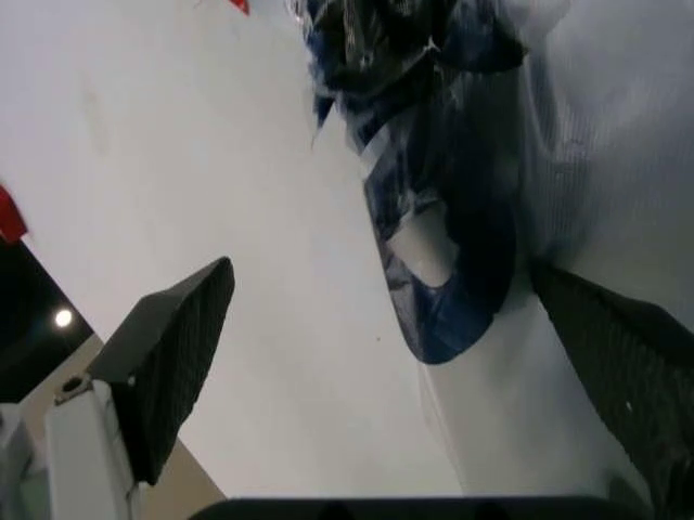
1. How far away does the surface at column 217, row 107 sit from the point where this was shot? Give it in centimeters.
23.1 cm
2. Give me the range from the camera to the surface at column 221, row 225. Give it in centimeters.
28.9 cm
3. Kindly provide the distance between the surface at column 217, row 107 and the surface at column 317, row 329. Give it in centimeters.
13.7 cm
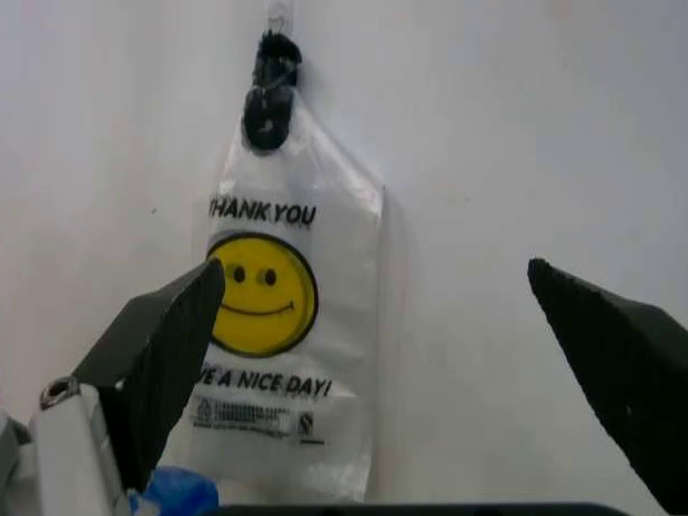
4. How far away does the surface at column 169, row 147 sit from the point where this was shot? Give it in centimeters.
54.6 cm
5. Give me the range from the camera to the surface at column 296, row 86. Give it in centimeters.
45.6 cm
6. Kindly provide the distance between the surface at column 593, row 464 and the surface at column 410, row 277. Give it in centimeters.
23.9 cm
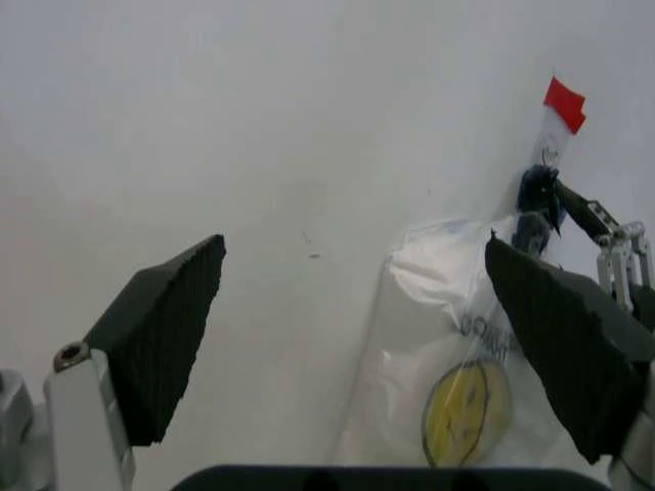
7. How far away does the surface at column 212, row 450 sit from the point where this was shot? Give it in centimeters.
42.8 cm
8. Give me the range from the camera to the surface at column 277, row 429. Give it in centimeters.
43.3 cm
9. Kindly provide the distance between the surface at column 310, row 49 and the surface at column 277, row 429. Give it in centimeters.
34.8 cm
